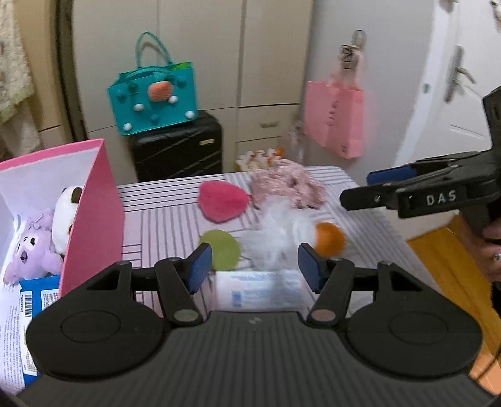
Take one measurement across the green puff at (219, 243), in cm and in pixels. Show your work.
Physical size ≈ 4.4 cm
Edge pixels: (213, 229), (231, 269)
Size in pixels = sqrt((231 - 213)^2 + (269 - 229)^2) = 44 px
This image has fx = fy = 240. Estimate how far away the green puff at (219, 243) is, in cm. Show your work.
Depth = focal length * physical size / size in pixels = 240 * 4.4 / 44 = 24.0 cm
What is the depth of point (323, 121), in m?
0.904
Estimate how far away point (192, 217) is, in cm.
29.0
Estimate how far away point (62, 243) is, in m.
0.180
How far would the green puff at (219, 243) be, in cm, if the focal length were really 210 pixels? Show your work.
Depth = focal length * physical size / size in pixels = 210 * 4.4 / 44 = 21.0 cm
